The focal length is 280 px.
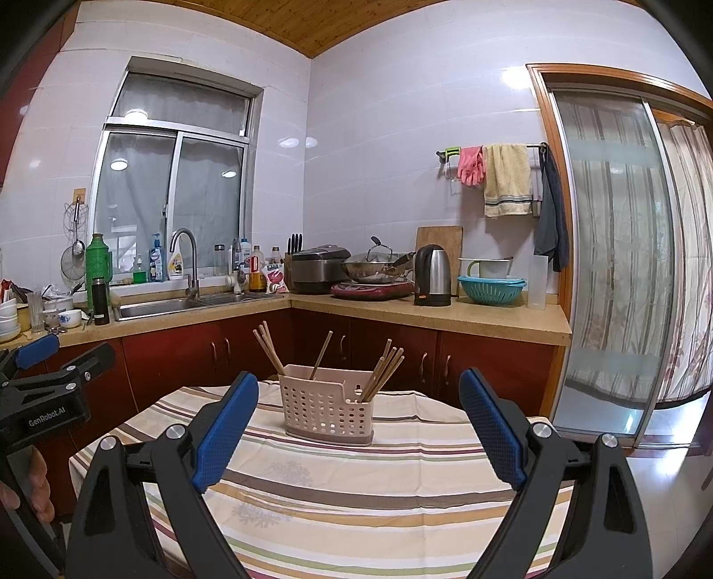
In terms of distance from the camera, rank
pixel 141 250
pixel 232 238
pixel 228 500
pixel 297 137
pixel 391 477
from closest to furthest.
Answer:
pixel 228 500 → pixel 391 477 → pixel 141 250 → pixel 232 238 → pixel 297 137

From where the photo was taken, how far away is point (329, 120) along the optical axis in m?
1.735

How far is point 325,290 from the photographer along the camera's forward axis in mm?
1367

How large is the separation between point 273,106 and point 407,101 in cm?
101.8

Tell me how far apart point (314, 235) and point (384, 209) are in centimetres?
61.4

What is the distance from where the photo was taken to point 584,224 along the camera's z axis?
103.7cm

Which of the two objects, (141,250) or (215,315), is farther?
(141,250)

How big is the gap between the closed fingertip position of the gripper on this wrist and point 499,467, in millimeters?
77

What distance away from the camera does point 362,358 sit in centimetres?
103.3

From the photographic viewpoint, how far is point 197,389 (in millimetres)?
684

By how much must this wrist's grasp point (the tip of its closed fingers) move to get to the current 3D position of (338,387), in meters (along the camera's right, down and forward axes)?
(-0.038, 0.119, 0.346)

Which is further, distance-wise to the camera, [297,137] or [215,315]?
[297,137]

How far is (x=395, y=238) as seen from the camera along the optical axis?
152.8 cm

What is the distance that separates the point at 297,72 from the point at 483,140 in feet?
5.731

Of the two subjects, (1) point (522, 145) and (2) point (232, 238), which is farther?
(2) point (232, 238)

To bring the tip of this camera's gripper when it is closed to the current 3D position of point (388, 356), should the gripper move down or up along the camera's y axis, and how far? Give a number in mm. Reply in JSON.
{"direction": "down", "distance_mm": 52}

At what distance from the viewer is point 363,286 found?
120.3 centimetres

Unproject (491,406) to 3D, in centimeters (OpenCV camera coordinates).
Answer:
(5.0, 4.0, 8.9)

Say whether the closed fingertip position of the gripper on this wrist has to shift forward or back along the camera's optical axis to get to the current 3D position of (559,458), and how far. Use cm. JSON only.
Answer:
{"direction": "back", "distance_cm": 7.3}

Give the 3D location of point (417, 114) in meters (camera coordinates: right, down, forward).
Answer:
(0.352, -1.106, 1.317)

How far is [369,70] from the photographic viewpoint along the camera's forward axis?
1.452 meters

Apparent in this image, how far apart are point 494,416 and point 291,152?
217.9cm

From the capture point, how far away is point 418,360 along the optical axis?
2.891 ft

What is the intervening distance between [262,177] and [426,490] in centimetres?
191.9

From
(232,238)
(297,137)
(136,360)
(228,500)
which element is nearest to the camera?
(228,500)

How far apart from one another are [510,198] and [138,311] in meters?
1.658

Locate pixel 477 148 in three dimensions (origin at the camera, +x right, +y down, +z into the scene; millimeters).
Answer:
(570, -731, 1069)
